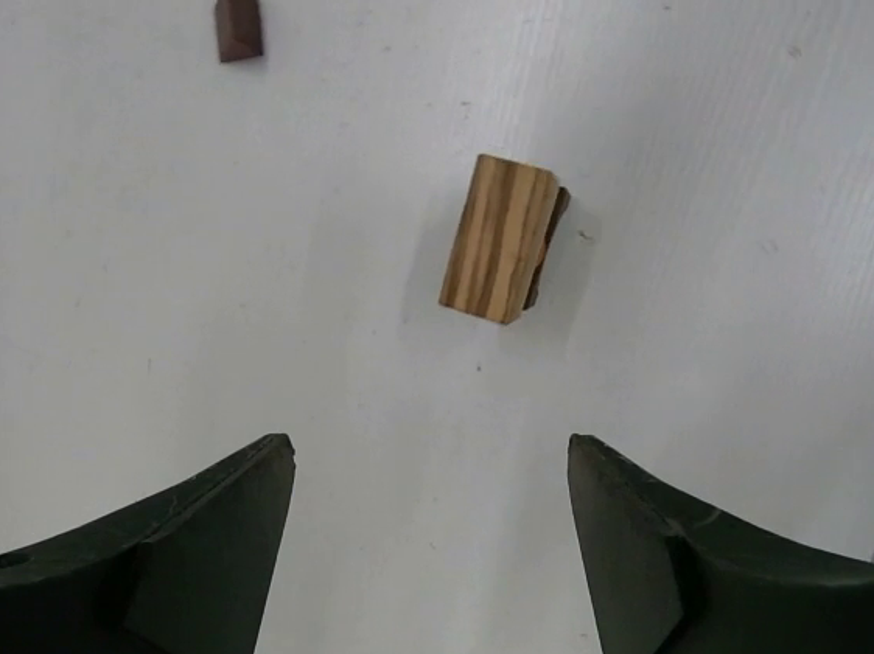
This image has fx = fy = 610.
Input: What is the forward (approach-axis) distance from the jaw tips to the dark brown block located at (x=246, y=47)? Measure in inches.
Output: about 10.3 inches
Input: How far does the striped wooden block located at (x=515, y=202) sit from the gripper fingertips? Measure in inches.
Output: about 4.6 inches
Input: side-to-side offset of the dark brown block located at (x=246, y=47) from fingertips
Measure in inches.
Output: left: 4.0 inches
